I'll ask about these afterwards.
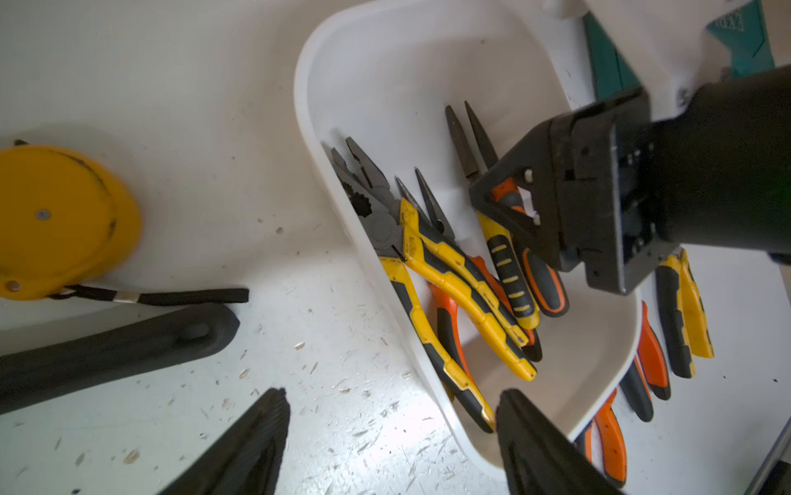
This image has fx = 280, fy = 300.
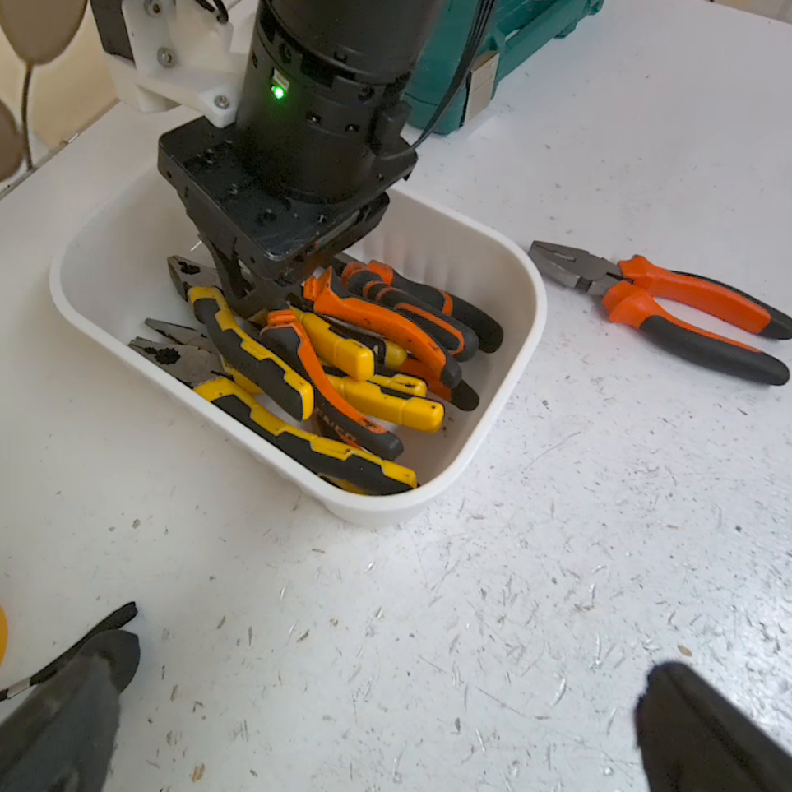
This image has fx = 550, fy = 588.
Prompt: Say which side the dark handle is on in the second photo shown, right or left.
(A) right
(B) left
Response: (A)

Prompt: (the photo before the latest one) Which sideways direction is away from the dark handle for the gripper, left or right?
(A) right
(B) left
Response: (A)

